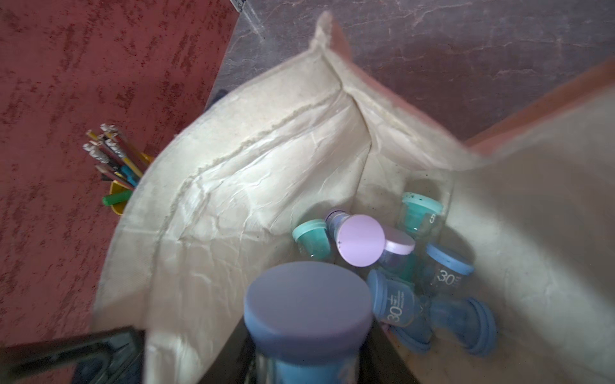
range to the point at 532,42:
0.266 m
range to the point at 108,210:
0.410 m
range to the point at 87,108:
0.354 m
range to the point at 63,252:
0.368 m
range to the point at 56,60:
0.314 m
range to the point at 399,289:
0.206 m
